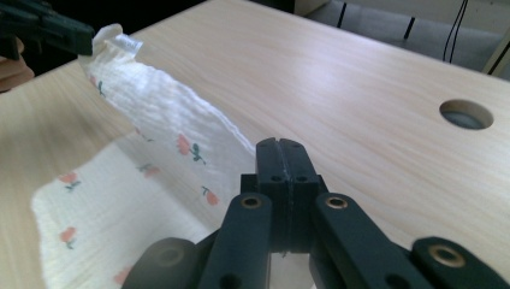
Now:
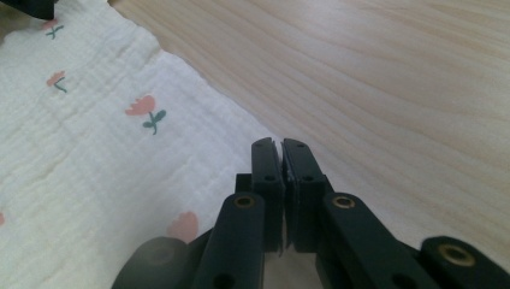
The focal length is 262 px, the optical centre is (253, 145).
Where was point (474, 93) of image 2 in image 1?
[410, 199]
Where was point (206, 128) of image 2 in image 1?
hidden
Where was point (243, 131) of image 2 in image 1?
hidden
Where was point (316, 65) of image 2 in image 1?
[328, 174]
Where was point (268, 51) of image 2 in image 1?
hidden
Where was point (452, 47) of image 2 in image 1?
[401, 171]
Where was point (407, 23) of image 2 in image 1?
[377, 153]
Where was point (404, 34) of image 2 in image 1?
[376, 160]
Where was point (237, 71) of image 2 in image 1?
hidden
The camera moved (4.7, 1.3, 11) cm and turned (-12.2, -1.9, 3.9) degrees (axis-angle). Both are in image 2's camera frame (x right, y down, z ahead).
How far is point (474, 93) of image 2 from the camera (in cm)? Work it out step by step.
Match in image 1: (410, 199)
Lens distortion: small
Without the rotation = (410, 199) rotated by (12.2, 1.9, -3.9) degrees = (421, 132)
Disparity in x = 421 - 474 = -53 px
Pixels from centre = 421 - 253 = 168 px
Depth = (focal length * move right - pixels from centre * move ahead) / disparity = (262 * 4.7 - 168 * 11) / (-53) = (1231.4 - 1848) / (-53) = -616.6 / (-53) = 11.6 cm
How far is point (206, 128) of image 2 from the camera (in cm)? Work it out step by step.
Match in image 1: hidden, so can't triangulate
Depth by eye ~ 13.7 cm
